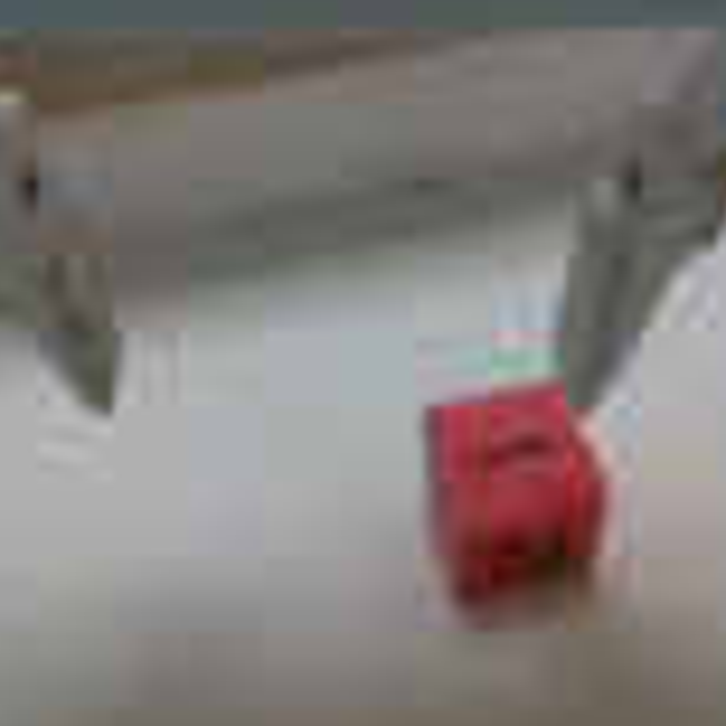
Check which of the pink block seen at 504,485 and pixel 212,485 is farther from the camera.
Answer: Of the pink block seen at 504,485 and pixel 212,485, the more remote from the camera is pixel 212,485.
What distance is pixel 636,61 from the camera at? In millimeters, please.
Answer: The z-distance from the camera to pixel 636,61 is 304 millimeters.
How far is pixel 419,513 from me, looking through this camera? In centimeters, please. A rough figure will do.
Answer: From where the picture was taken, pixel 419,513 is about 25 centimeters away.
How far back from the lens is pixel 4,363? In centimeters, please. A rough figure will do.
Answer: The depth of pixel 4,363 is 29 centimeters.
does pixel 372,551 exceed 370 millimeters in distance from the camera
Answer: no
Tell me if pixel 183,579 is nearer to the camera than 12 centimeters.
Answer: no
